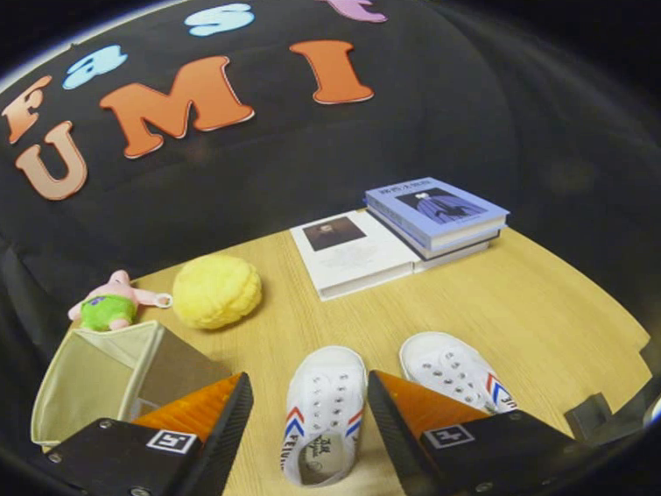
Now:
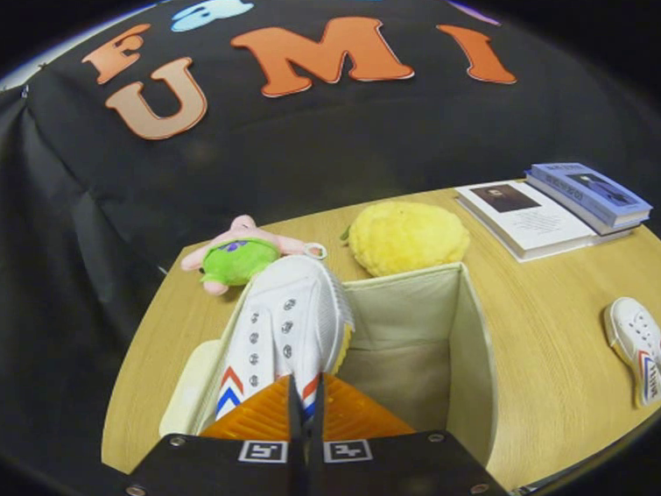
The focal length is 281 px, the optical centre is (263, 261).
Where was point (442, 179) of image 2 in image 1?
[303, 214]
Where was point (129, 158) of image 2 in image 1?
[39, 214]
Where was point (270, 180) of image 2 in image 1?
[143, 230]
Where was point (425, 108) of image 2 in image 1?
[270, 143]
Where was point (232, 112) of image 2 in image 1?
[107, 174]
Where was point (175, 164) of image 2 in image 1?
[73, 221]
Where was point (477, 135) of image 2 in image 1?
[332, 157]
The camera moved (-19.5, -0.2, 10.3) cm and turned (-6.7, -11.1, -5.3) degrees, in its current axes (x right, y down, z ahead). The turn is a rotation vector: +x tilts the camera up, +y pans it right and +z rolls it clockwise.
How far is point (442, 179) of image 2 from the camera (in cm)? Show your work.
Match in image 1: (303, 214)
Lens distortion: too large to triangulate
Depth by eye: about 52.9 cm
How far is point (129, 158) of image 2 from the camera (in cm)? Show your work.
Match in image 1: (39, 214)
Lens distortion: too large to triangulate
Depth by eye: about 63.8 cm
